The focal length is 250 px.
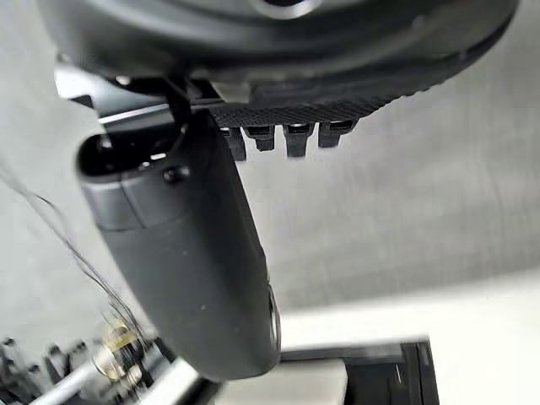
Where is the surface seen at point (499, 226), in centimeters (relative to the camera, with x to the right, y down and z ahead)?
(45.4, 4.2, 51.7)

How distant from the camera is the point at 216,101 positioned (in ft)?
0.206

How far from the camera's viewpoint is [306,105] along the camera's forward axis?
0.227 feet

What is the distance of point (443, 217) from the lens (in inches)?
22.14

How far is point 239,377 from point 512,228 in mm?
640

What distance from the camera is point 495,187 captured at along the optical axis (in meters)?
0.511

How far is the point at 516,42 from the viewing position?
1.504ft

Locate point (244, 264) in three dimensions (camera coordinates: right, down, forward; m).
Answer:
(-0.009, 0.016, 0.071)

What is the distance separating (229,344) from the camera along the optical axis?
76mm

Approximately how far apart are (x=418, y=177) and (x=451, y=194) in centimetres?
7.3

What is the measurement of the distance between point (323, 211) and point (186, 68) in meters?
0.661

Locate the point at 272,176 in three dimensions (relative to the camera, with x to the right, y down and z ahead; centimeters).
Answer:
(-0.8, -8.6, 74.8)

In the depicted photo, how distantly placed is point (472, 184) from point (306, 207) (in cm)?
37.3

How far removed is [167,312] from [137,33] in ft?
0.200

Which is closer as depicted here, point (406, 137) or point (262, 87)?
point (262, 87)

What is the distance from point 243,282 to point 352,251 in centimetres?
64.1

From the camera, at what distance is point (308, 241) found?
72.6cm

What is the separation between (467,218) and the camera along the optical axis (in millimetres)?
541

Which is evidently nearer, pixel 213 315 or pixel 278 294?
pixel 213 315

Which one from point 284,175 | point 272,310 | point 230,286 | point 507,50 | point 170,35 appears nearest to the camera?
point 170,35

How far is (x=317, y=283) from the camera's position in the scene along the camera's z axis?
2.403 ft

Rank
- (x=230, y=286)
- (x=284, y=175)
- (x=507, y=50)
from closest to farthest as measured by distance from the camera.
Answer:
(x=230, y=286), (x=507, y=50), (x=284, y=175)

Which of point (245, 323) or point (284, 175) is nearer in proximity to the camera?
point (245, 323)
